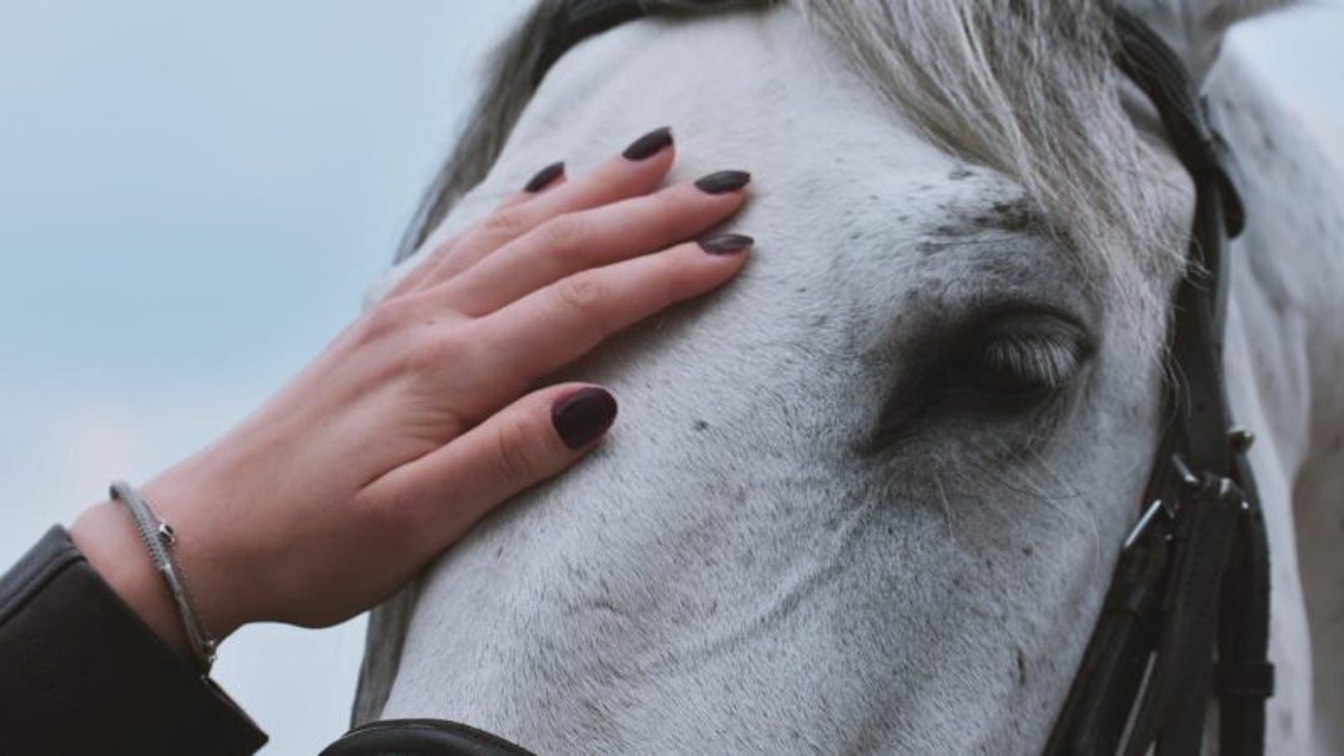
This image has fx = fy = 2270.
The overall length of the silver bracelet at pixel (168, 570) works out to 6 centimetres.
